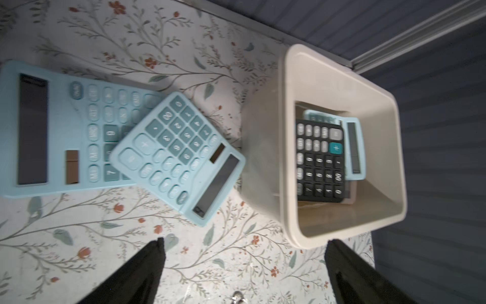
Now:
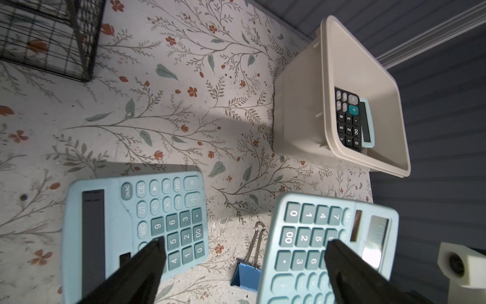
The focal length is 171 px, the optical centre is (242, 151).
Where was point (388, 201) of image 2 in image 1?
hidden
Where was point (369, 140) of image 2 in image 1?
[359, 171]
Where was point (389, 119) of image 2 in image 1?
[384, 144]
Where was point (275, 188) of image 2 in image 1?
[246, 241]
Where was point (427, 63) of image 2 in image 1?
[437, 54]
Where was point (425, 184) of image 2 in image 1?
[428, 198]
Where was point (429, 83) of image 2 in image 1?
[438, 80]
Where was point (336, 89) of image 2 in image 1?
[314, 123]
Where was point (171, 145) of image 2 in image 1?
[102, 234]
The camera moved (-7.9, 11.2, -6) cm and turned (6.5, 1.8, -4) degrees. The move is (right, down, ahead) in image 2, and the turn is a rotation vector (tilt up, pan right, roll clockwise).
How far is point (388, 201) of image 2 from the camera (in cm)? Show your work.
Match in image 1: hidden, so can't triangulate
Depth by eye ≈ 58.8 cm
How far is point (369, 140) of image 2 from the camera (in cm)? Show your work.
Match in image 1: (359, 171)
Lens distortion: small
With the camera's turn undone = (359, 171) rotated by (-6.5, -1.8, 4) degrees = (351, 198)
Shift in y = 198 − 140 = 58 px
Pixels from centre = 198 − 151 = 47 px
Depth = (focal length × move down − pixels from centre × move ahead) / shift = (171 × 11.2 − 47 × (-6)) / 58 = (1915.2 − (-282)) / 58 = 2197.2 / 58 = 37.9 cm
